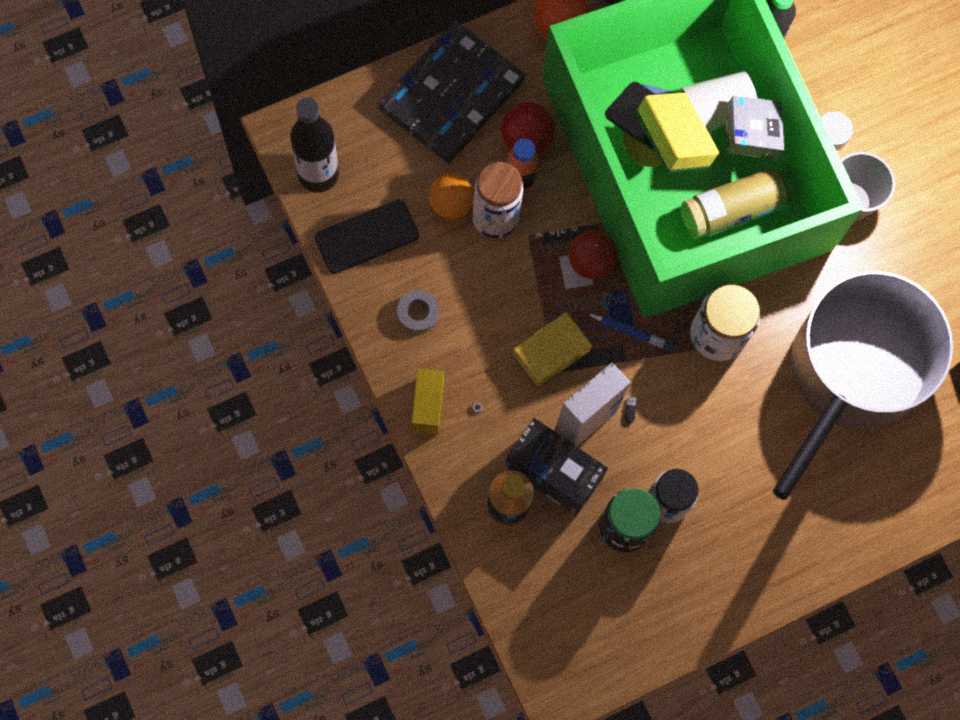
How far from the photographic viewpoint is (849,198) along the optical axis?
2.222 meters

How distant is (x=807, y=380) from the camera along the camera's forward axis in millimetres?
2266

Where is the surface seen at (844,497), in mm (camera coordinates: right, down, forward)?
(509, 192, 2285)

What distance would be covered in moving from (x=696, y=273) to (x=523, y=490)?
1.246 ft

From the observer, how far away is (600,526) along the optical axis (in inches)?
88.21

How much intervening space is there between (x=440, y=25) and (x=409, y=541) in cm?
91.3

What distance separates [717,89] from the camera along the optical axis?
7.629 feet

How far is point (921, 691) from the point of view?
290.2 cm

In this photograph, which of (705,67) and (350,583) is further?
(350,583)

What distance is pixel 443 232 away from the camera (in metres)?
2.371

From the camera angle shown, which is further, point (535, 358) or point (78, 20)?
point (78, 20)

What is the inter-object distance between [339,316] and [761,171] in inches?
25.36

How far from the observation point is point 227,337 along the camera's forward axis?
9.960ft

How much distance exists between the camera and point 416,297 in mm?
2323

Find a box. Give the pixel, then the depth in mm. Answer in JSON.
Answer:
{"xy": [754, 127], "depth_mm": 2286}

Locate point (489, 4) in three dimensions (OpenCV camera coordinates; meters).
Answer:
(0.016, -0.606, 2.785)

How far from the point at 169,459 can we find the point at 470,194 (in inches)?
36.93

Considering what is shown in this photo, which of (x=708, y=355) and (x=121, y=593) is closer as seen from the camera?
(x=708, y=355)
